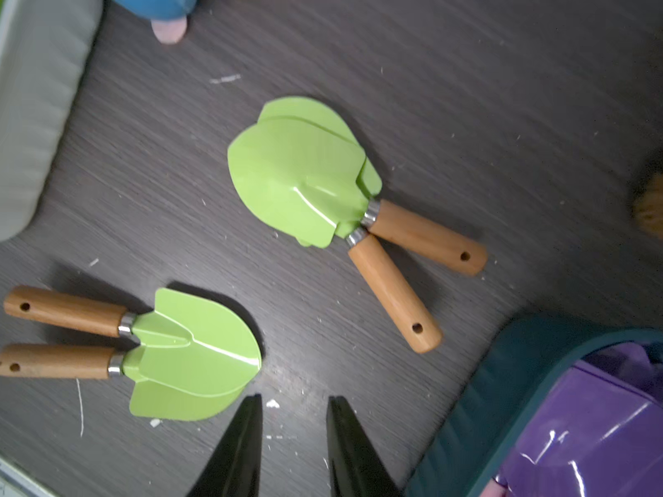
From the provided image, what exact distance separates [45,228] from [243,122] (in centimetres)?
18.6

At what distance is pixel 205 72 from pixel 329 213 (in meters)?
0.136

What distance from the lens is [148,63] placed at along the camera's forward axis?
0.197 m

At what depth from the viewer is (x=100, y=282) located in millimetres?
212

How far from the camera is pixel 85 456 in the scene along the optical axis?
226 mm

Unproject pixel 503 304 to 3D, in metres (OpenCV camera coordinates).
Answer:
(0.126, 0.039, 0.222)

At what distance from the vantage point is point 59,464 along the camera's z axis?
0.226 m

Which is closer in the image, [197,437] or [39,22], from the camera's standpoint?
[39,22]

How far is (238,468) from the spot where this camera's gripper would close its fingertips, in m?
0.034

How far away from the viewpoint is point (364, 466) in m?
0.063

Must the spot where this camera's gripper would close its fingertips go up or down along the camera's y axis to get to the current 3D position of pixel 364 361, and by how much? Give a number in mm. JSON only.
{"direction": "down", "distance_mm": 32}

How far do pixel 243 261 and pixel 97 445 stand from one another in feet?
0.682

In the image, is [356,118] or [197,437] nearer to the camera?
[356,118]

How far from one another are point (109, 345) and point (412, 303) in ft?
0.807

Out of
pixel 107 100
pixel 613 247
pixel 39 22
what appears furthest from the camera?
pixel 613 247

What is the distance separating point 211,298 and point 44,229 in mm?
151

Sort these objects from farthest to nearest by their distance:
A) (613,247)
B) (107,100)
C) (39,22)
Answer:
(613,247) > (107,100) > (39,22)

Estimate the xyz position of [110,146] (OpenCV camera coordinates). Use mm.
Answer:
(-175, -75, 201)

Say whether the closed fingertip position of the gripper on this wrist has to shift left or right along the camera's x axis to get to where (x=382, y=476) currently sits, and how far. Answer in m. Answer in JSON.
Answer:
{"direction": "right", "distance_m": 0.021}

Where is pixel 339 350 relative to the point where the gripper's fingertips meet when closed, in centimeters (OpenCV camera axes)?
(1.5, 2.4, 12.8)

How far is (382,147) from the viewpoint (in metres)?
0.209

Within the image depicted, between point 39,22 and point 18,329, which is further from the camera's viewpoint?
point 18,329

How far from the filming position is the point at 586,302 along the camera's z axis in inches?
8.82

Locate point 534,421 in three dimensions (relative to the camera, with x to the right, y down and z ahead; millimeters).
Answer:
(122, 98, 184)

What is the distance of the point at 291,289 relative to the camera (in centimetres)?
21.7

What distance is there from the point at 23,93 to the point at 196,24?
0.391 feet

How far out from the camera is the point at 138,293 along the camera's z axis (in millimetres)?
214
